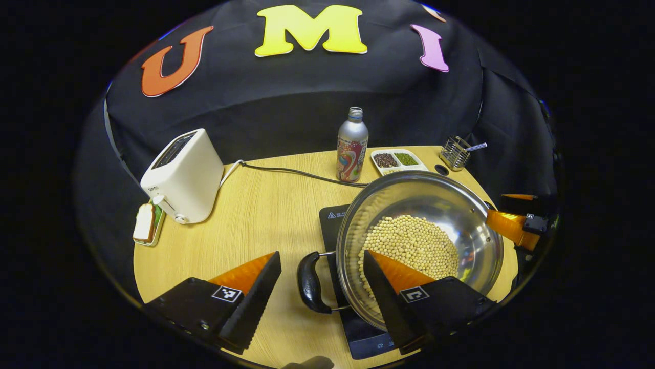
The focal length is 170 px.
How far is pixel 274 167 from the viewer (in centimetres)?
38.0

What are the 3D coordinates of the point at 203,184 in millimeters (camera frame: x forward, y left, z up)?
(273, 256, 7)

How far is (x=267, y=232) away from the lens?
0.863 feet

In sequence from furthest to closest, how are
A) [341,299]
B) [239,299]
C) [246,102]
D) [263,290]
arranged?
[246,102]
[341,299]
[263,290]
[239,299]

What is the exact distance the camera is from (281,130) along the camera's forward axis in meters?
0.431

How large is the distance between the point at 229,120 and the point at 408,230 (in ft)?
1.664

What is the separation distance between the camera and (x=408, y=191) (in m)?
0.225

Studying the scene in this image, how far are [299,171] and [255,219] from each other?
158mm

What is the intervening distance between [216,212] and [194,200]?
0.220 ft

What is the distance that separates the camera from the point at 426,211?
0.227 metres

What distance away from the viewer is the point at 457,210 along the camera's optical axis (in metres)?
0.204

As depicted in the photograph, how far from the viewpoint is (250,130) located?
406 millimetres

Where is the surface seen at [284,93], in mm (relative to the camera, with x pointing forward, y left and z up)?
(358, 111, 282)

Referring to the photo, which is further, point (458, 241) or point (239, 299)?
point (458, 241)

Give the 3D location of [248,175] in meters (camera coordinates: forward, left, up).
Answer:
(0.377, 0.195, 0.034)

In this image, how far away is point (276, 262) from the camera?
130mm

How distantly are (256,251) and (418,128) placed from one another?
0.698m

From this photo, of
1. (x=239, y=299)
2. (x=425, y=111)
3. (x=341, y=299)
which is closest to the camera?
(x=239, y=299)

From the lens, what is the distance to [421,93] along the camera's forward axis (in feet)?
1.414

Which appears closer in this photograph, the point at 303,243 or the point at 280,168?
the point at 303,243

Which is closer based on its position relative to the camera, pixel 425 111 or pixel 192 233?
pixel 192 233

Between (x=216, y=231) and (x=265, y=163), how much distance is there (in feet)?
0.759

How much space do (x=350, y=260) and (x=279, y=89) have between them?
450mm
